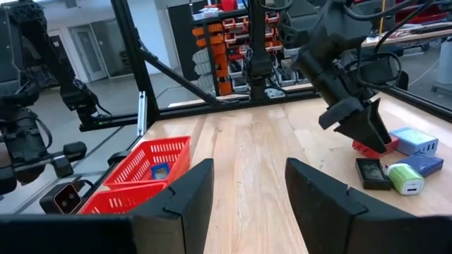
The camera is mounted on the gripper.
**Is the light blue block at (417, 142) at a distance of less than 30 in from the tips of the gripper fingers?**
Yes.

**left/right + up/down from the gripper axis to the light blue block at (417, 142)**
11.7 in right, then 3.7 in down.

